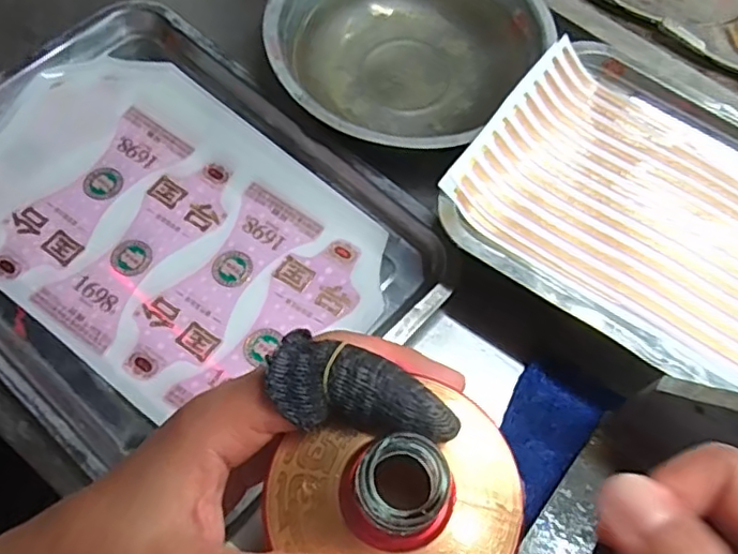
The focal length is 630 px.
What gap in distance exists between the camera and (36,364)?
38.1 centimetres

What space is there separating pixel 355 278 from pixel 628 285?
170 millimetres

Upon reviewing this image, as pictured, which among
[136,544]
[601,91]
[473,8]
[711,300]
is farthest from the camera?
[473,8]

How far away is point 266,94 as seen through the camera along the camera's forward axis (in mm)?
464

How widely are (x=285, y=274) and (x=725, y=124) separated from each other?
313 mm

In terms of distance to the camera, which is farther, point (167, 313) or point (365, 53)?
point (365, 53)

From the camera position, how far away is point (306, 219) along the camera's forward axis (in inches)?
17.30

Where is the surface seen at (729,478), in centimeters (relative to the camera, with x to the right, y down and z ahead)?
(10.5, 5.9, 17.9)

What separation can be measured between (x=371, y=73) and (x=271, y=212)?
0.467ft

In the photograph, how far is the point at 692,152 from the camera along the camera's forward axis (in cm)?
41.9

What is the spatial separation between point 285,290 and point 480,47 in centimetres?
24.8

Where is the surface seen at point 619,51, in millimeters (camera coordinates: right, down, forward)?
(178, -159, 452)

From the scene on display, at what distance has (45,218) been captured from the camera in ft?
1.427

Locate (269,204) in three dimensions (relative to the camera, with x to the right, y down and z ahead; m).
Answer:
(-0.069, -0.050, 0.443)

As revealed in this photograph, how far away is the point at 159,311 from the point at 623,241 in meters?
0.297

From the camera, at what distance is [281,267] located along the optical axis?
42.3 cm

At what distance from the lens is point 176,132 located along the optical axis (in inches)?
18.48

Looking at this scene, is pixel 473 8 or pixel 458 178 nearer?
pixel 458 178

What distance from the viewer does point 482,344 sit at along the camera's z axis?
0.409 m

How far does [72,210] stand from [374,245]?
0.207m

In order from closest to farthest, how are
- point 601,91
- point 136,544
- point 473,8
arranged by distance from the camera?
point 136,544 < point 601,91 < point 473,8

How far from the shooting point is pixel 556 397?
0.390 metres

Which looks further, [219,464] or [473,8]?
[473,8]
